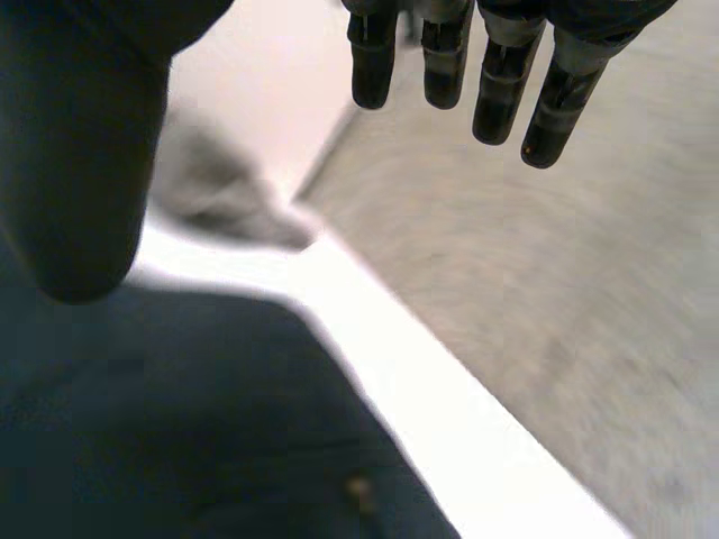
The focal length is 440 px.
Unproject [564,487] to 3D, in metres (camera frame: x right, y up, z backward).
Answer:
(0.239, -0.255, -0.502)

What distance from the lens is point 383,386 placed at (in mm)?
449

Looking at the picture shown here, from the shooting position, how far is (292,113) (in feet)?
2.76

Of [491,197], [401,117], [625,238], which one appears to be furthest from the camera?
[401,117]

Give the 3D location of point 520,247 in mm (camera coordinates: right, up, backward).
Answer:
(241, 27, -645)

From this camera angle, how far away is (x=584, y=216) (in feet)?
1.96

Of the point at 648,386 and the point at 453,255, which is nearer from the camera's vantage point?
the point at 648,386

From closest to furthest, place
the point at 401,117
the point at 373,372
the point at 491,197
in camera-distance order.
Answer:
the point at 373,372 < the point at 491,197 < the point at 401,117

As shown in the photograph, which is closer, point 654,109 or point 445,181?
point 654,109

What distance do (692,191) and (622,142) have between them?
10.7 centimetres

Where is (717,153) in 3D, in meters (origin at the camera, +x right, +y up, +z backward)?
(0.426, 0.133, -0.517)

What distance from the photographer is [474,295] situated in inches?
26.67

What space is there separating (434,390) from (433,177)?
0.39 m

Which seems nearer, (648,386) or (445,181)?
(648,386)

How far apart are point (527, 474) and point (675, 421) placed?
18.5 cm

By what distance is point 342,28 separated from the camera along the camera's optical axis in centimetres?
80.3

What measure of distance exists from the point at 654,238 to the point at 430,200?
333mm

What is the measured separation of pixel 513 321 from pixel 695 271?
0.22 meters

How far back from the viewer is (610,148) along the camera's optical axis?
591 millimetres

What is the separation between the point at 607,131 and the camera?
0.60 metres

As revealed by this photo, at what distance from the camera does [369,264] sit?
818mm

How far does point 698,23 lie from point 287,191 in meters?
0.70

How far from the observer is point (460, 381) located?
23.49 inches
